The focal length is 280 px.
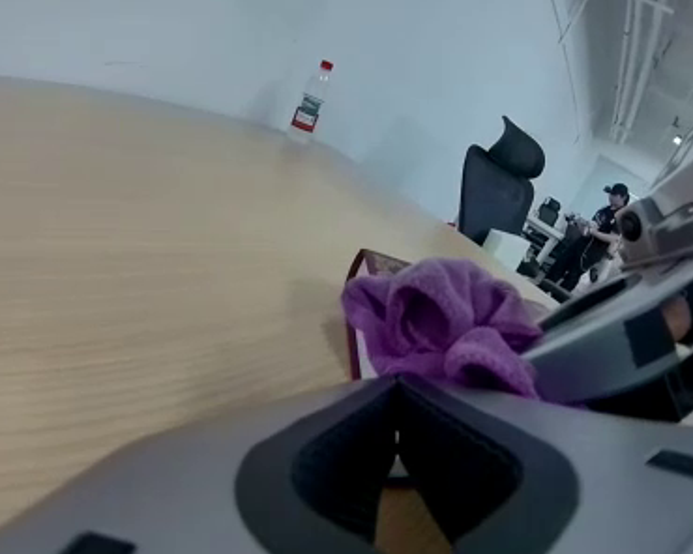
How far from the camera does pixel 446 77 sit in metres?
1.02

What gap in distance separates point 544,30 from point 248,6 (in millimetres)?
1860

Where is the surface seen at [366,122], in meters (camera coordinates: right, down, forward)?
(0.064, -0.594, 0.979)

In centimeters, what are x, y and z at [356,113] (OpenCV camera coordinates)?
(2.5, -60.1, 92.6)

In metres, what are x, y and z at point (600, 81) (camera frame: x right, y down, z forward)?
(3.107, -2.366, 2.096)

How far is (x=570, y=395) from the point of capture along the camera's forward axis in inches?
3.42

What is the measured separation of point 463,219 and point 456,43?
2.747ft

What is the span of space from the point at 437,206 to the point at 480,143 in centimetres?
50.2

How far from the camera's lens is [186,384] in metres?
0.13

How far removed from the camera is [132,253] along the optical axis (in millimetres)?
182

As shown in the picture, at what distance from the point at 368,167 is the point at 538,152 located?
28.90 inches

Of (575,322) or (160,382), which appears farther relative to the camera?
(160,382)

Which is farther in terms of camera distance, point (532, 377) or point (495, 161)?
point (495, 161)

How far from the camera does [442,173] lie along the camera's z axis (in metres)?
1.49

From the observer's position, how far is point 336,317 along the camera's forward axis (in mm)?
220

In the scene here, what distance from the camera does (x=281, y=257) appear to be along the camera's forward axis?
0.843 feet

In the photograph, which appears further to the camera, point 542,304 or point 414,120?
point 414,120

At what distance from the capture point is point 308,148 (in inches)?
28.46

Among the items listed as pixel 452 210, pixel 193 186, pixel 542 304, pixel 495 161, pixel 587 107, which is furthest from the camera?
pixel 587 107

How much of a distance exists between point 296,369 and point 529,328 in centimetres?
12.8

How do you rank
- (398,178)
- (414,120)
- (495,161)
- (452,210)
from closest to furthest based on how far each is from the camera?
(495,161) < (414,120) < (398,178) < (452,210)

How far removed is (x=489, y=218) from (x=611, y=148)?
474.9 cm

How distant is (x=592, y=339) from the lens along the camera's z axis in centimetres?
8.2
